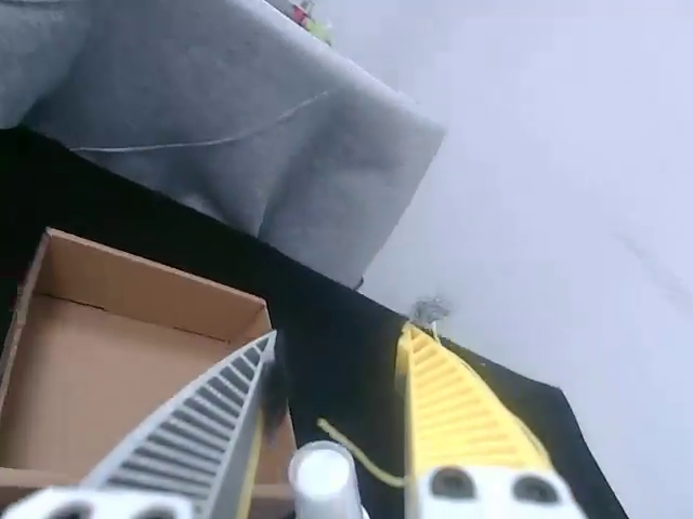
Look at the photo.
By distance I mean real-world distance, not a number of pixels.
Next, the distance between the point at <552, 108> and the point at <526, 119>.
Answer:
~5.7 centimetres
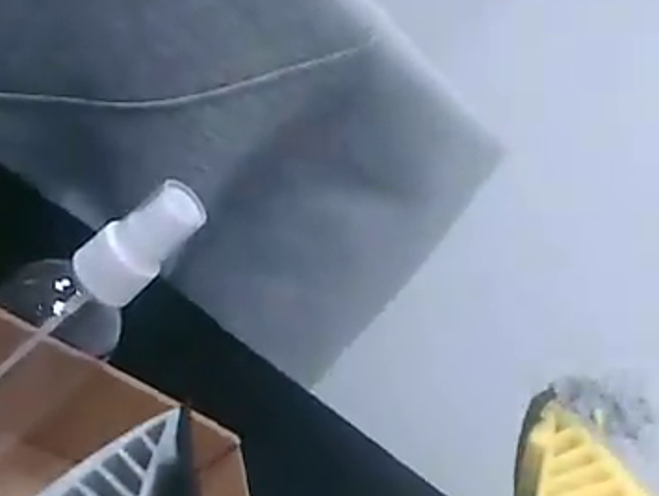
Next, the distance between the point at <463, 65> and the point at <492, 210>.
Answer:
~20.4 centimetres
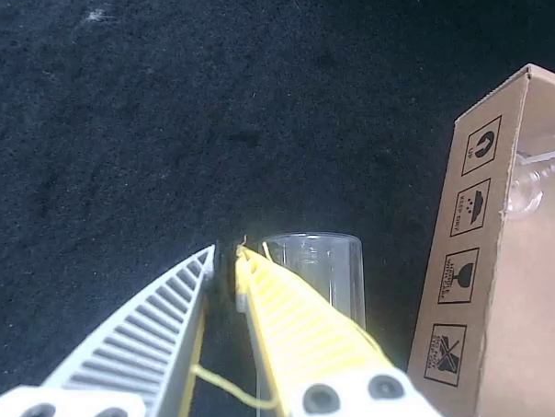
Next, the distance between the point at <483, 274> and the point at <279, 387>.
Answer:
~11.6 centimetres
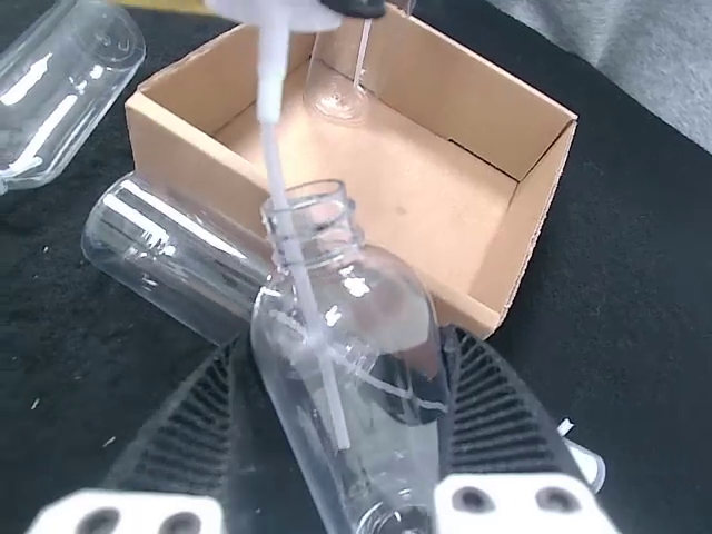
Next, the distance between the point at <259, 355> and the point at <467, 166>.
Answer:
~22.0 centimetres
